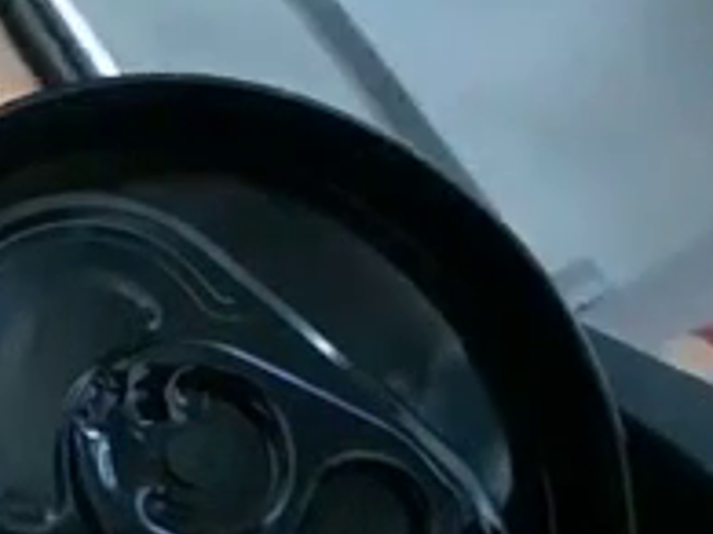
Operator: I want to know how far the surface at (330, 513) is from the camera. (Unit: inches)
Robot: 3.2in.
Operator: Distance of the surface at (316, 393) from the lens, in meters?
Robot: 0.083m, roughly.
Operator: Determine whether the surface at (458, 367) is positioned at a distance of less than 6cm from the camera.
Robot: nope
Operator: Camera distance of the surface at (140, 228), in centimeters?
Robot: Maybe 8.4cm.
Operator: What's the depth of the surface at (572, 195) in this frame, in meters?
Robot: About 1.970m from the camera.
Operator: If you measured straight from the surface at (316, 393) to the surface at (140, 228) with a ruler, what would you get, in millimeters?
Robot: I'd say 17mm.
